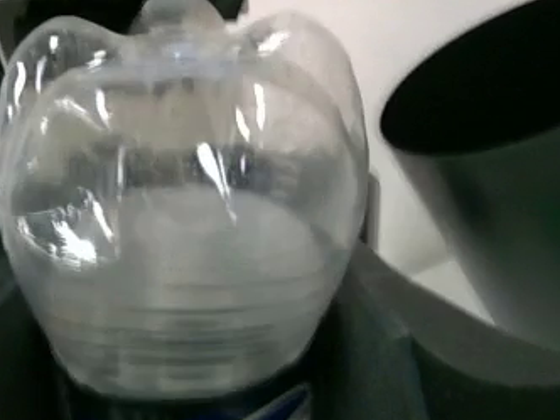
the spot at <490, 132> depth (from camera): 23.7 in
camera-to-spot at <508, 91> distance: 23.2 in
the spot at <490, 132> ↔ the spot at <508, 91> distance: 1.5 in
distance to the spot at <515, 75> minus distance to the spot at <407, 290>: 18.9 in
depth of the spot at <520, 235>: 17.2 in
